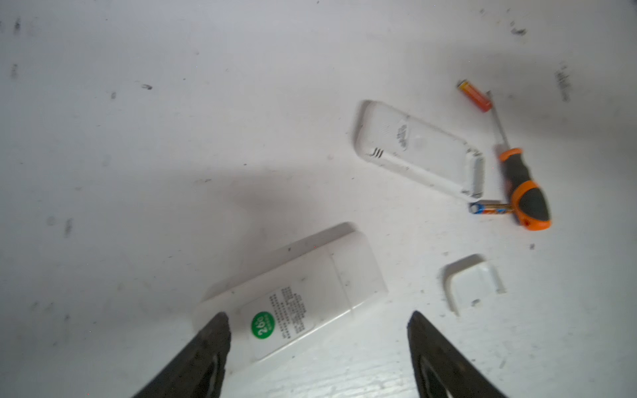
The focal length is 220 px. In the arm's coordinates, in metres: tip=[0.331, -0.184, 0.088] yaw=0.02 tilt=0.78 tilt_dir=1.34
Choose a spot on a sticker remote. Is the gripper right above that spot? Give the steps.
Sticker remote: at (299, 296)
Spot straight below the gripper: (293, 301)
Error right in the picture ≈ 0.003 m
Error up in the picture ≈ 0.003 m
Picture right, in the arm's axes = (cos(yaw), sin(yaw)) = (cos(0.02), sin(0.02)) = (1.000, 0.020)
Picture up, in the arm's axes = (-sin(yaw), cos(yaw)) = (-0.020, 1.000)
Move = error right · picture right + error up · picture up = 0.003 · (1.000, 0.020) + 0.003 · (-0.020, 1.000) = (0.003, 0.003) m
New position = tip + move = (0.331, -0.184) + (0.003, 0.003) = (0.334, -0.181) m
Length of the move = √(0.003² + 0.003²) = 0.004 m
Lined up (within 0.02 m)? 0.004 < 0.02, so yes
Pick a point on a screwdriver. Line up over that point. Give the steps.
Screwdriver: at (523, 193)
Spot straight below the gripper: (293, 301)
Error right in the picture ≈ 0.224 m
Error up in the picture ≈ 0.084 m
Picture right, in the arm's axes = (cos(yaw), sin(yaw)) = (cos(0.02), sin(0.02)) = (1.000, 0.020)
Picture up, in the arm's axes = (-sin(yaw), cos(yaw)) = (-0.020, 1.000)
Move = error right · picture right + error up · picture up = 0.224 · (1.000, 0.020) + 0.084 · (-0.020, 1.000) = (0.222, 0.088) m
New position = tip + move = (0.331, -0.184) + (0.222, 0.088) = (0.553, -0.096) m
Length of the move = √(0.222² + 0.088²) = 0.239 m
Lined up before the move (within 0.02 m)? 0.239 ≥ 0.02, so no
